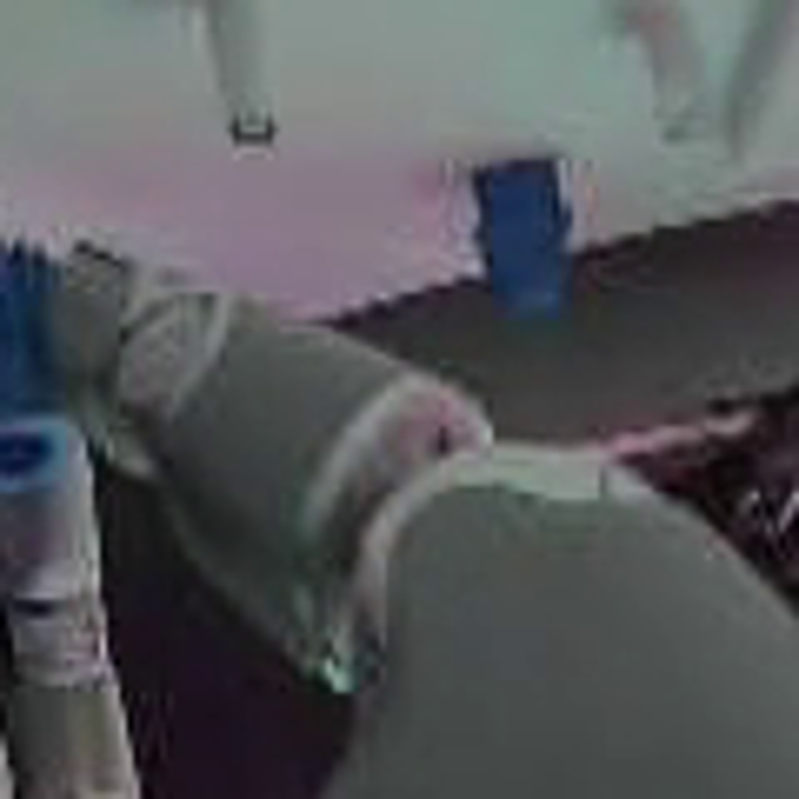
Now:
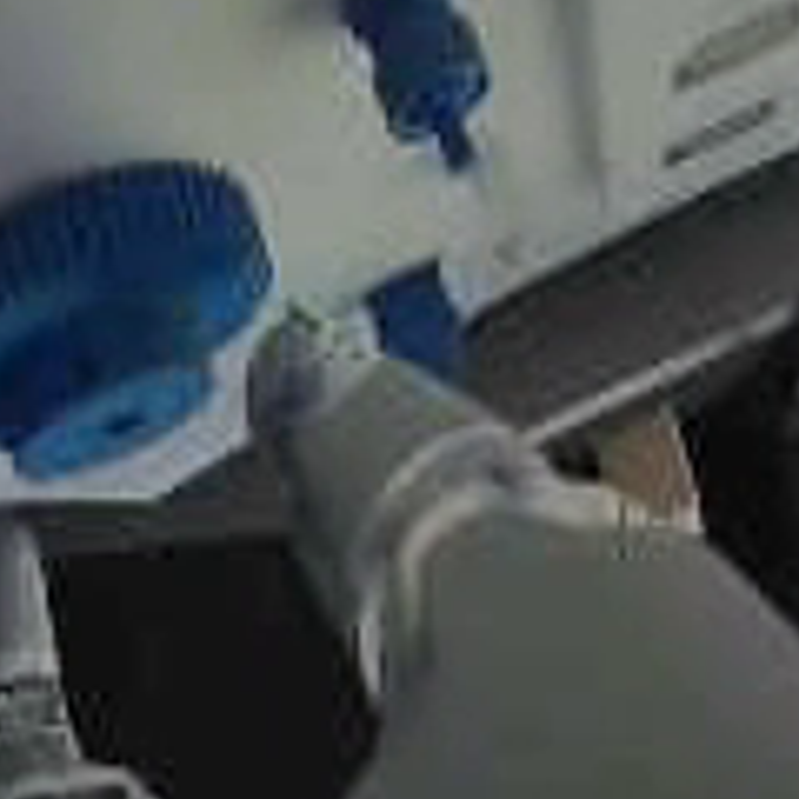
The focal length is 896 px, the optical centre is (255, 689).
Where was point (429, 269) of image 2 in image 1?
[546, 165]
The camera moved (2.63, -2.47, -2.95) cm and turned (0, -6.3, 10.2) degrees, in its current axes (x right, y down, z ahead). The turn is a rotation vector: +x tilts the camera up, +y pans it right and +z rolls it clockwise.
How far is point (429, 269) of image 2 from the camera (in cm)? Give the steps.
Match in image 1: (546, 165)
Lens distortion: too large to triangulate
Depth by eye ≈ 19.8 cm
